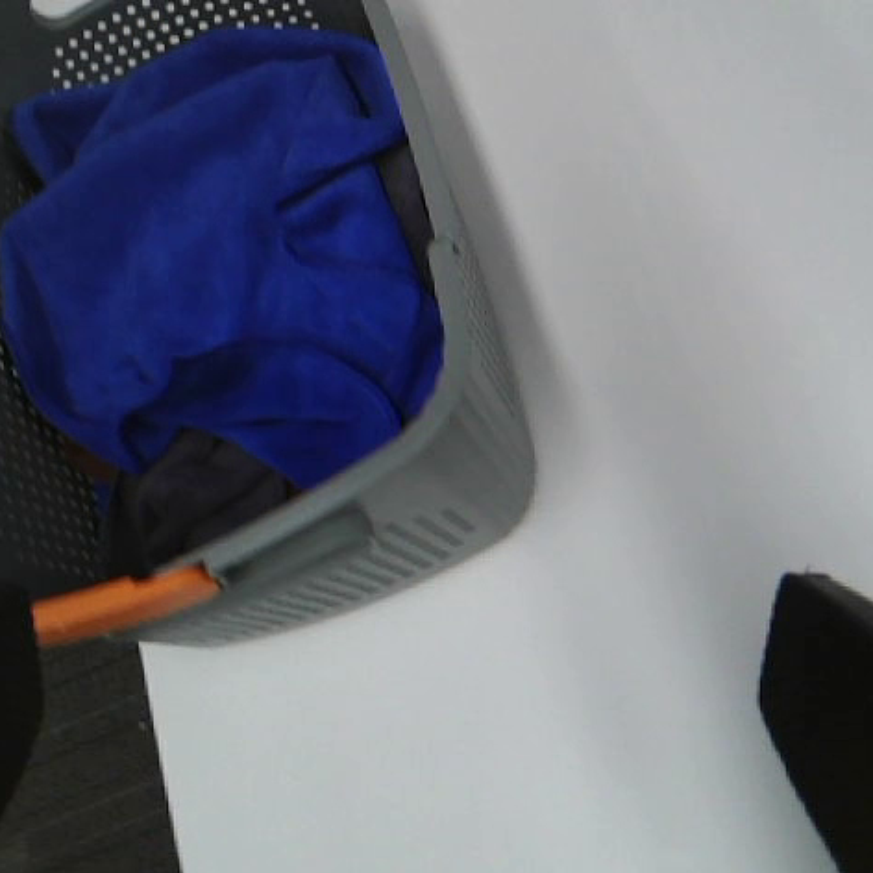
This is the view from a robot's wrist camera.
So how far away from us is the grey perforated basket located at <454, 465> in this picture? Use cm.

35.6

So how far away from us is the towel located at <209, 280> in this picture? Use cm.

52.0

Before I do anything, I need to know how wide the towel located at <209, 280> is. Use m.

0.222

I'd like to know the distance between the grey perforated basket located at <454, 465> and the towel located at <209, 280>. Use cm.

22.9

